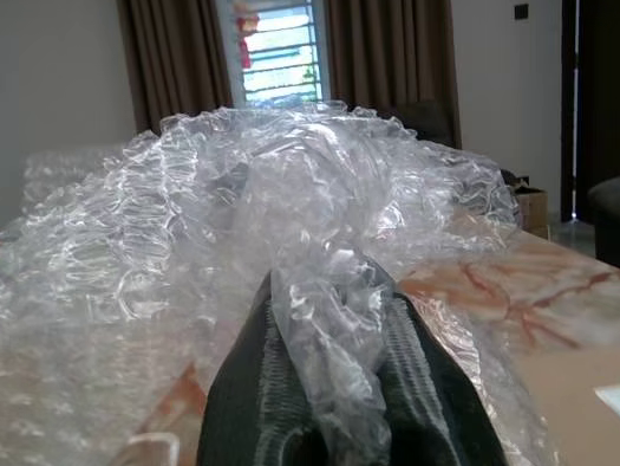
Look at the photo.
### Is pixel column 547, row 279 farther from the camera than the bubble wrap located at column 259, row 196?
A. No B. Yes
B

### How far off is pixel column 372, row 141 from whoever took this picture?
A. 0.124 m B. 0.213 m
A

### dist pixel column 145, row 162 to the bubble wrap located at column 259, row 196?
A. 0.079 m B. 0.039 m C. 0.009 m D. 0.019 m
B

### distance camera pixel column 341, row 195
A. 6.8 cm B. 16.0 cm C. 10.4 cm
C

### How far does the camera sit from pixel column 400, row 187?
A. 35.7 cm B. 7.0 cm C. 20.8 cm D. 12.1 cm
D

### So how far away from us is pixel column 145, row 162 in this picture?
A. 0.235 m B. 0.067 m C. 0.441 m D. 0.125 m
D

